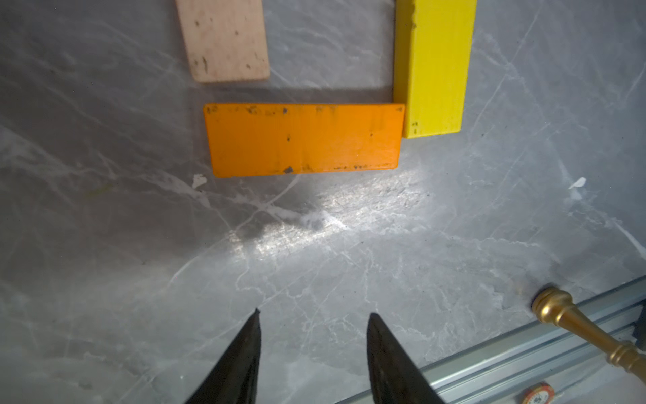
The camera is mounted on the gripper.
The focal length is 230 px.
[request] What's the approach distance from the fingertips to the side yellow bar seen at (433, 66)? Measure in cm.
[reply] 5.2
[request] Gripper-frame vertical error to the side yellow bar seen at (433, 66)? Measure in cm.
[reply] up by 9.2
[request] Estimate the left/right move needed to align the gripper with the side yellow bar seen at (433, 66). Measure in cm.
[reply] right by 5.2
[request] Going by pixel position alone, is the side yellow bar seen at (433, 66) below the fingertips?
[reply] no
